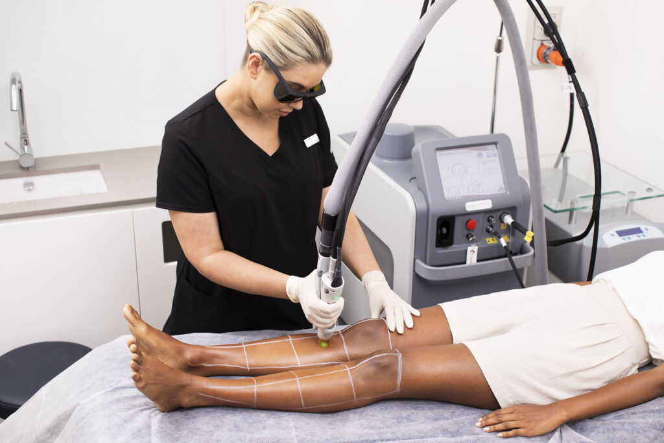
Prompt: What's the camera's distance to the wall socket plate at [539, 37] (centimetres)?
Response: 327.7cm

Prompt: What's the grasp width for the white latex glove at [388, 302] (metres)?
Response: 0.085m

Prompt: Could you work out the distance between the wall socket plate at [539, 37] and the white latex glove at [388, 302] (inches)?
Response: 51.9in

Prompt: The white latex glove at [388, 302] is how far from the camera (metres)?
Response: 2.427m

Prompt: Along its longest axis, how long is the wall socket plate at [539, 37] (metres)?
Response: 0.222m

